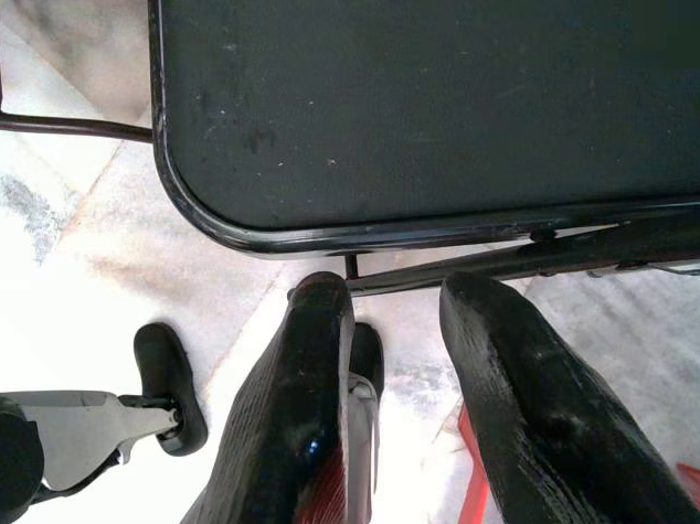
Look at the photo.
The estimated depth of pixel x=658, y=178 from the camera is 22.3 cm.
Measured from the camera, the closer of pixel x=333, y=198 and pixel x=525, y=423 is pixel x=525, y=423.
The camera sees pixel x=119, y=106 at a depth of 66.9 cm.
Looking at pixel x=146, y=273 and pixel x=552, y=148, what sits nearer the lens is pixel x=552, y=148.
Pixel x=577, y=218 is at a depth of 23.1 cm.
The vector from pixel x=525, y=423 to pixel x=658, y=178 has a length of 21.8 cm.
distance from pixel x=119, y=106 to pixel x=146, y=273 is roughly 25.8 cm
